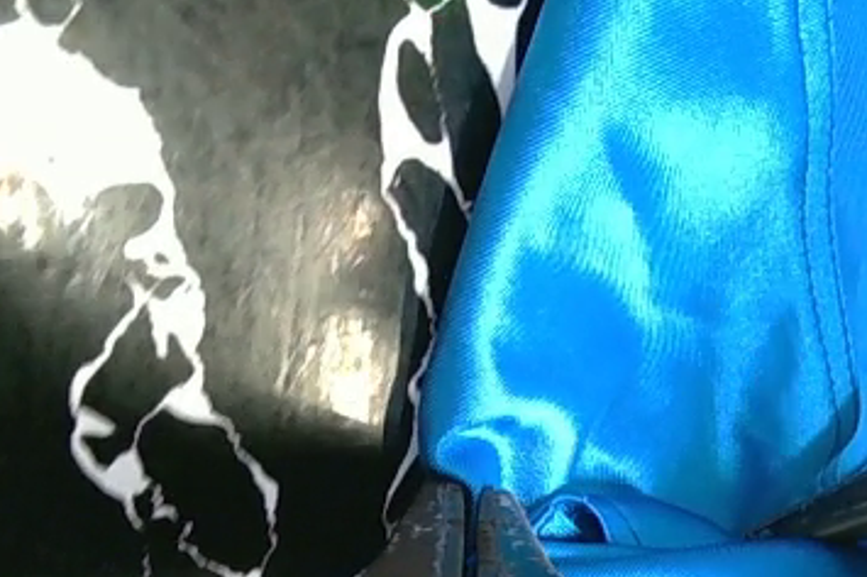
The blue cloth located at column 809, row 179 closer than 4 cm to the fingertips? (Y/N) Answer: N
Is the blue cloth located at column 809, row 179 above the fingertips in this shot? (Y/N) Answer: Y
